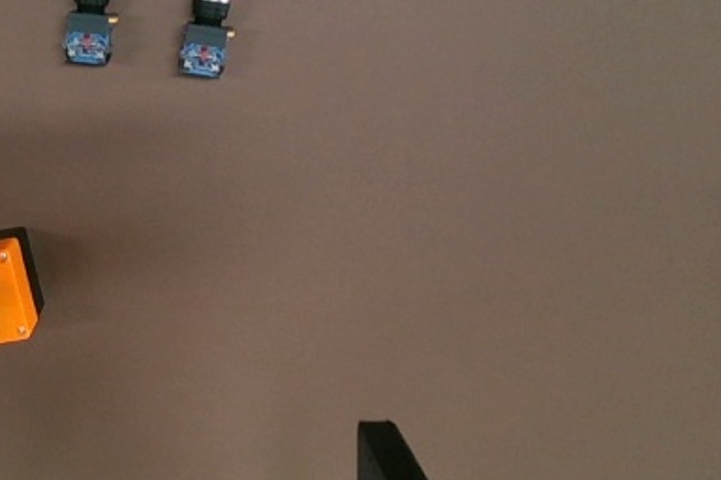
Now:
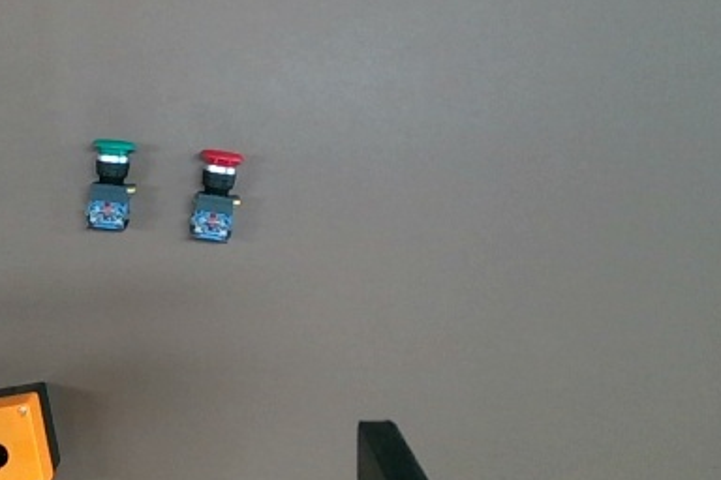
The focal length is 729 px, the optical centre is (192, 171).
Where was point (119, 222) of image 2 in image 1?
[100, 55]
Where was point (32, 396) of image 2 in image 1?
[12, 242]
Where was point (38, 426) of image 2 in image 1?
[19, 272]
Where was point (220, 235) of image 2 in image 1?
[212, 70]
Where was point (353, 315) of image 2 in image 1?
[352, 157]
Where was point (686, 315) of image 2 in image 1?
[697, 159]
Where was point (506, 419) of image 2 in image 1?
[501, 262]
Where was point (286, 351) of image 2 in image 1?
[279, 194]
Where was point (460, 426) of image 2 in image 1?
[454, 269]
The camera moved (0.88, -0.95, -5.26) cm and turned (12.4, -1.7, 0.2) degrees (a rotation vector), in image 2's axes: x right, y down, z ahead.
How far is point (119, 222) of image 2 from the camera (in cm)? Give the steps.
Same point in image 1: (100, 55)
Lens distortion: small
With the camera's turn undone = (100, 55) rotated by (-12.4, 1.7, -0.2) degrees = (123, 214)
Disparity in y = 214 - 222 = -8 px, too small to triangulate
Depth ≈ 63.6 cm
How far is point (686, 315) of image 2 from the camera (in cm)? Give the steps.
Same point in image 1: (697, 159)
Lens distortion: small
With the camera's turn undone = (697, 159) rotated by (-12.4, 1.7, -0.2) degrees = (741, 318)
Disparity in x = 741 - 686 = 55 px
Pixels from centre = 741 - 192 = 549 px
Depth = (focal length * move right - pixels from centre * move ahead) / disparity = (729 * 0.88 - 549 * (-5.26)) / 55 = (641.52 - (-2887.74)) / 55 = 3529.26 / 55 = 64.2 cm
